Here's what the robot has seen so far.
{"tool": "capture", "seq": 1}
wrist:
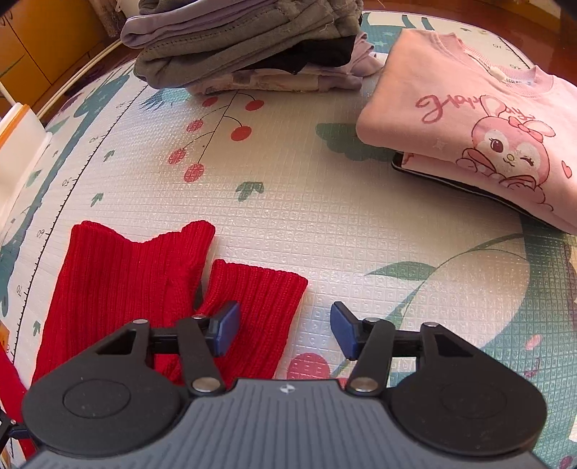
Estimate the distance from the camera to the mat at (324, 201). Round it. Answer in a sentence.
The distance from the camera to the mat at (324, 201) is 20 cm.
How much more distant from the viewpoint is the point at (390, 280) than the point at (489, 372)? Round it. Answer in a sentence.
Depth-wise, the point at (390, 280) exceeds the point at (489, 372) by 11 cm.
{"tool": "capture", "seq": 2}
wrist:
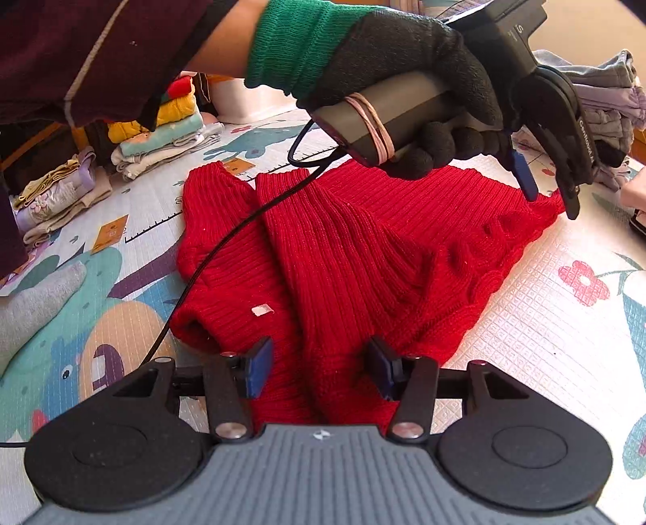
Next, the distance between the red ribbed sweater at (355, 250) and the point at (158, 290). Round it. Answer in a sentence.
A string stretched from the red ribbed sweater at (355, 250) to the point at (158, 290) would measure 19 cm.
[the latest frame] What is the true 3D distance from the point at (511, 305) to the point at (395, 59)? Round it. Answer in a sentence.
distance from the point at (511, 305) to the point at (395, 59) is roughly 18 cm
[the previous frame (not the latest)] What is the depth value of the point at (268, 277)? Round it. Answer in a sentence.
In camera coordinates, the point at (268, 277) has a depth of 15 cm.
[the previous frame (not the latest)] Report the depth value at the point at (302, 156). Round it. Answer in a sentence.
Judging by eye, the point at (302, 156) is 23 cm from the camera.
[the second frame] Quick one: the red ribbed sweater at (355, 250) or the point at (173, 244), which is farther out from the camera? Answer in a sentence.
Given the point at (173, 244) and the red ribbed sweater at (355, 250), the farther one from the lens is the point at (173, 244).
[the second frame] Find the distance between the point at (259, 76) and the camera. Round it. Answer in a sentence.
Along the camera's viewing axis, the point at (259, 76) is 14 cm out.
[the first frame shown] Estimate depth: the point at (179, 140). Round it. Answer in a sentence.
The z-distance from the camera to the point at (179, 140) is 29 cm.
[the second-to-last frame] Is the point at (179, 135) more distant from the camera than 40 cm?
Nope.
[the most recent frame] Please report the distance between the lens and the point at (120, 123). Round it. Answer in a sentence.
The point at (120, 123) is at a depth of 45 cm.
